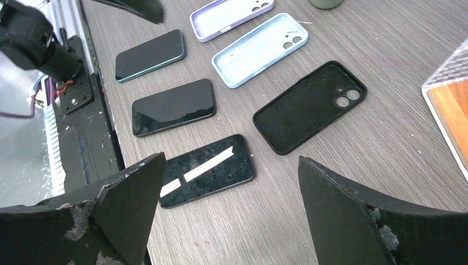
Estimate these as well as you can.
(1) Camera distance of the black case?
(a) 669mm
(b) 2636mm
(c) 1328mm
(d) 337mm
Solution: d
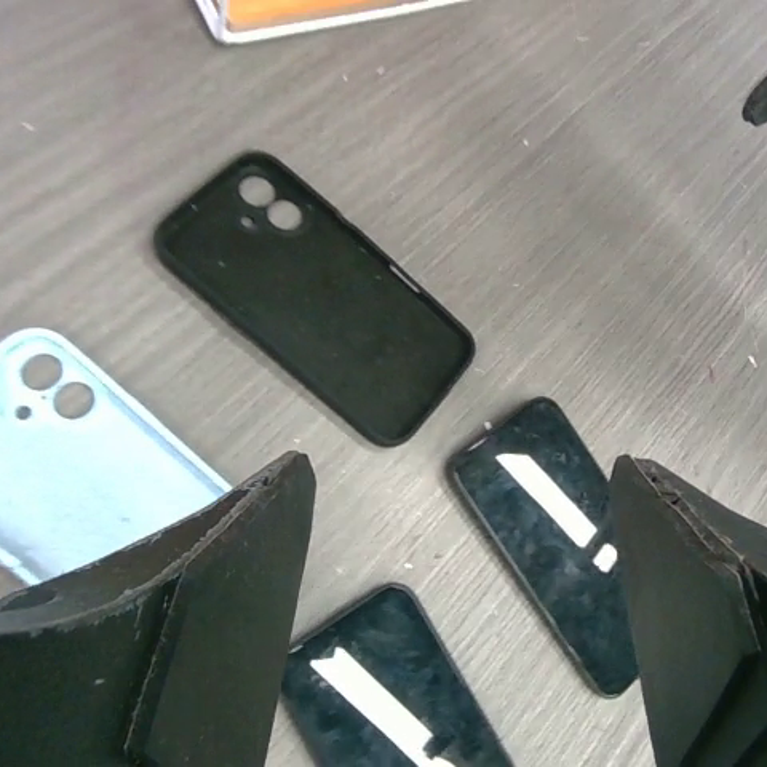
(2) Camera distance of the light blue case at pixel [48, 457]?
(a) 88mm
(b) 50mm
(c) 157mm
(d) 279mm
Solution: d
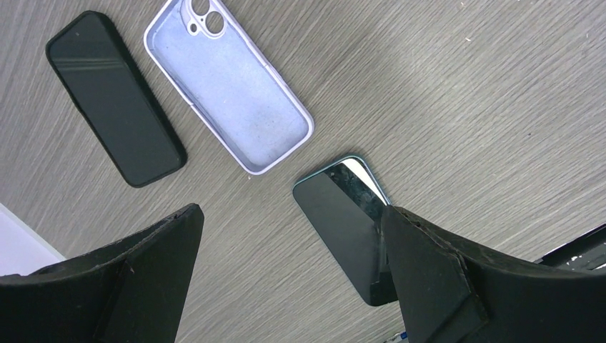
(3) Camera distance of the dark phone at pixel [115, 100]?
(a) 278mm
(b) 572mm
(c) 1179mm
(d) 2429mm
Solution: a
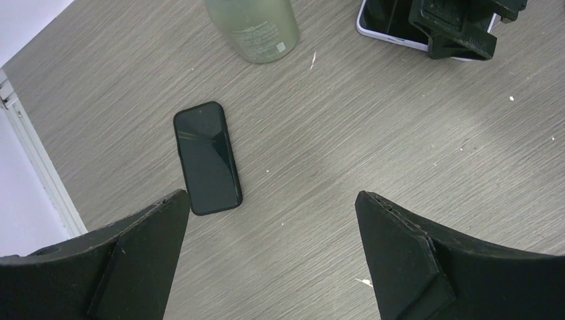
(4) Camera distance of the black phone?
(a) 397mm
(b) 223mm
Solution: a
